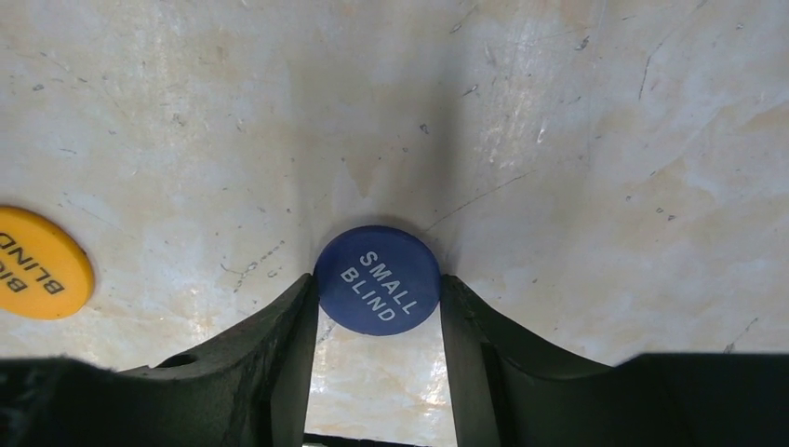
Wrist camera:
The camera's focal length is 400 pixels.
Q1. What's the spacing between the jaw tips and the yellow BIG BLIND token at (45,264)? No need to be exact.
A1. 13 cm.

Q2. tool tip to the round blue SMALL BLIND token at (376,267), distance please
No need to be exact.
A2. 1 cm.

